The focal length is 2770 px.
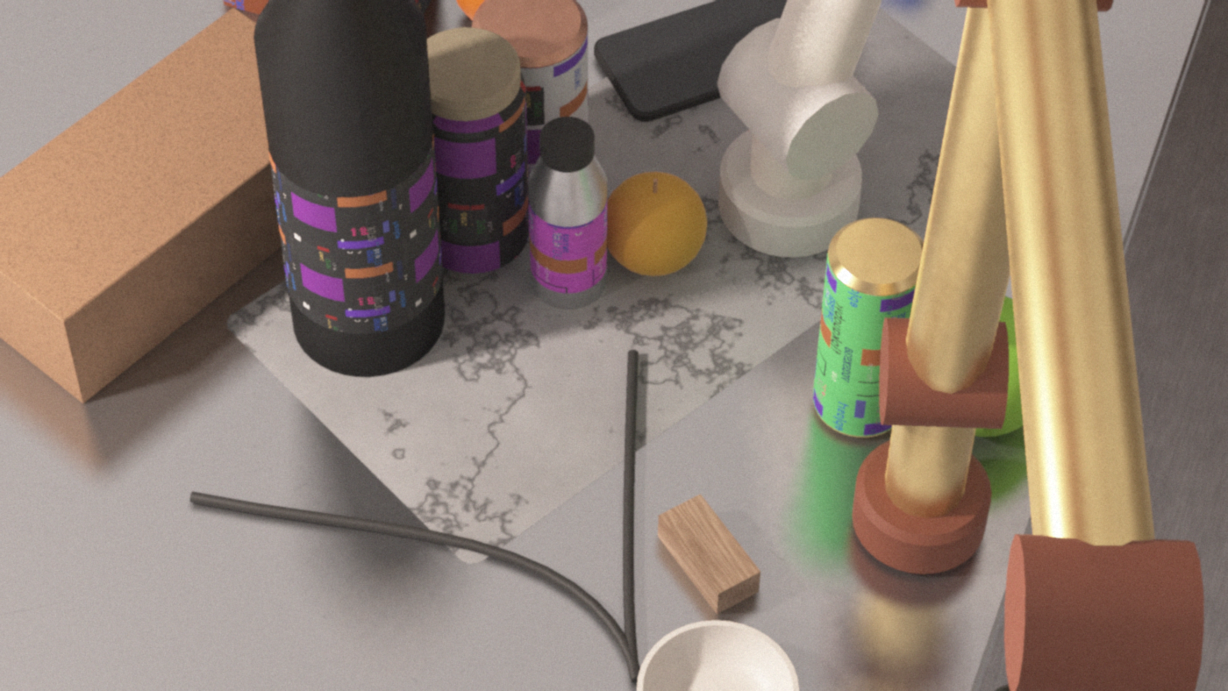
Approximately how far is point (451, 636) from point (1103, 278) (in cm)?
56.1

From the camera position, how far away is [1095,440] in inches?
38.05

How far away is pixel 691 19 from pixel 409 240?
0.32 m

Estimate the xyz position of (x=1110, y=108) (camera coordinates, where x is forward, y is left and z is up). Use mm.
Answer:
(1699, -305, 146)

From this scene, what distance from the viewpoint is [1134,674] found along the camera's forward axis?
936 mm

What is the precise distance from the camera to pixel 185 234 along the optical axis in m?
1.54

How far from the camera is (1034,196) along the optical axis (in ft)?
3.35

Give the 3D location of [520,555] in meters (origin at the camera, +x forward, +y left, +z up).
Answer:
(1.487, 0.050, -0.113)

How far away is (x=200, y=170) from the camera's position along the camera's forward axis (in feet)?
5.13

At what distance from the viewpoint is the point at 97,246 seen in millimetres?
1528

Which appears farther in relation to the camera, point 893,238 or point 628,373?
point 628,373

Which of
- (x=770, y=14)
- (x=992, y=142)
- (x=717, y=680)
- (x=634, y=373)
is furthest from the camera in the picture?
(x=770, y=14)

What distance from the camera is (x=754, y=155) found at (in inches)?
62.97

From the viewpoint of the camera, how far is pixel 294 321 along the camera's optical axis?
1569 millimetres

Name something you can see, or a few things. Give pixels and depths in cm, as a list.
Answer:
- bottle (567,217): 153.4 cm

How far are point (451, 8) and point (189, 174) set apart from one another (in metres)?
0.26

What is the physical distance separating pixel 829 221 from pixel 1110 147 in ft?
1.86
